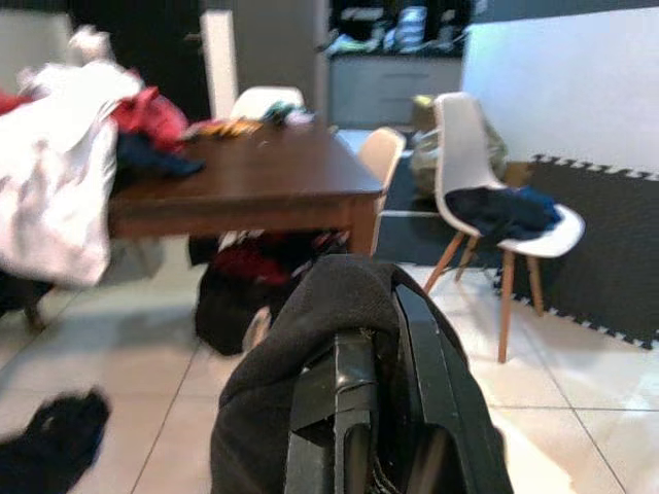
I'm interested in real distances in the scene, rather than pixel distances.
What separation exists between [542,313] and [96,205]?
57.51 inches

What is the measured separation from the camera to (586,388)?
1180 mm

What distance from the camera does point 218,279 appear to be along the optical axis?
981 millimetres

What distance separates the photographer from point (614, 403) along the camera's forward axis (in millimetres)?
1129

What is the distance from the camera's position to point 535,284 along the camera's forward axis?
1.44 meters

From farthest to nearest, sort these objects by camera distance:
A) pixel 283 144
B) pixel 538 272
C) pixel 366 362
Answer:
pixel 538 272 > pixel 283 144 > pixel 366 362

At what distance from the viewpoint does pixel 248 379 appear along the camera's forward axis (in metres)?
0.10

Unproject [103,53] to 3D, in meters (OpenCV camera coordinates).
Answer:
(-0.557, -0.462, 1.030)

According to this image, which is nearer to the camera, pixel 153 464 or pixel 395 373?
pixel 395 373

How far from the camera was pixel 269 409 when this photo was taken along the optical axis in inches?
3.85

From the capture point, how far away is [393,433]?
7.0cm

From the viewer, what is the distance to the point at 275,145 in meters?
0.96

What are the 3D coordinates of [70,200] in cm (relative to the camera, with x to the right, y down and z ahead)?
(-37.4, -5.7, 60.2)

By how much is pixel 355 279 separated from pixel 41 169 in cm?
65.8

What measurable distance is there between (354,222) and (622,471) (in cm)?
87.9

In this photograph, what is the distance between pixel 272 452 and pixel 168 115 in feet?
2.56

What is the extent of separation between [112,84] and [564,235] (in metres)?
1.16

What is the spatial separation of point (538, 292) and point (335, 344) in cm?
156.1

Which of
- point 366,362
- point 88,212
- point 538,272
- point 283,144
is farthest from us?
point 538,272

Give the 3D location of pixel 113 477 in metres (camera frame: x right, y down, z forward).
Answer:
(-0.491, 0.547, 0.949)

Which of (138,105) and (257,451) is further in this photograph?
(138,105)

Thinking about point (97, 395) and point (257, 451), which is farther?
point (97, 395)

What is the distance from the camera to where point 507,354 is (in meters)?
1.32
